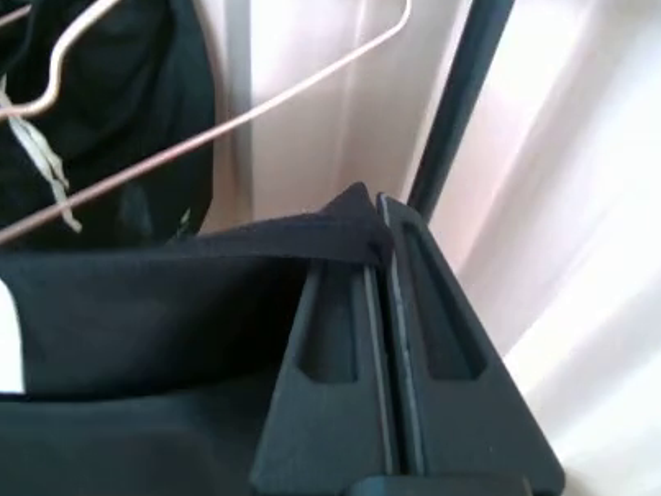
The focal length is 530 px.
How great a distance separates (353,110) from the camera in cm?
62.3

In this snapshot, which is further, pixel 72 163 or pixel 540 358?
pixel 540 358

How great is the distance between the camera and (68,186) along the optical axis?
1.604 feet

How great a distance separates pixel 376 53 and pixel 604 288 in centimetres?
46.0

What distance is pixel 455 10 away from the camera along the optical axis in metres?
0.50

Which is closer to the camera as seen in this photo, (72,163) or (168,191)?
(72,163)

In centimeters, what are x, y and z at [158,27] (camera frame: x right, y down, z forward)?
(-17.5, -22.3, 52.8)

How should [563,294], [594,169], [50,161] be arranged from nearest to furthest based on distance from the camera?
[50,161] < [594,169] < [563,294]

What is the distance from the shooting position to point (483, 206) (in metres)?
0.68

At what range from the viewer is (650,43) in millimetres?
476

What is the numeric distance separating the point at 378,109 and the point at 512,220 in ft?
0.76

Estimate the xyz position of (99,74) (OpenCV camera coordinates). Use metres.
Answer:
(-0.213, -0.159, 0.480)

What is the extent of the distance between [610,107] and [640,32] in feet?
0.27

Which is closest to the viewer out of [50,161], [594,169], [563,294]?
[50,161]

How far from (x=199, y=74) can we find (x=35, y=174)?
230 mm

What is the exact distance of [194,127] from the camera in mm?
627

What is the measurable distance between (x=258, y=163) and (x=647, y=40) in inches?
19.33

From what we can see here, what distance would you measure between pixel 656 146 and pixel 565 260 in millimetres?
205

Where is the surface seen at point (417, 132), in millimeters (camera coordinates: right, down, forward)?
(102, -139, 631)

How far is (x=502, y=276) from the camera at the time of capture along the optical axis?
30.84 inches

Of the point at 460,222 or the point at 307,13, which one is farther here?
the point at 460,222

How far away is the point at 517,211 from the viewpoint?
667 millimetres

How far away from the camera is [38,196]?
466 millimetres
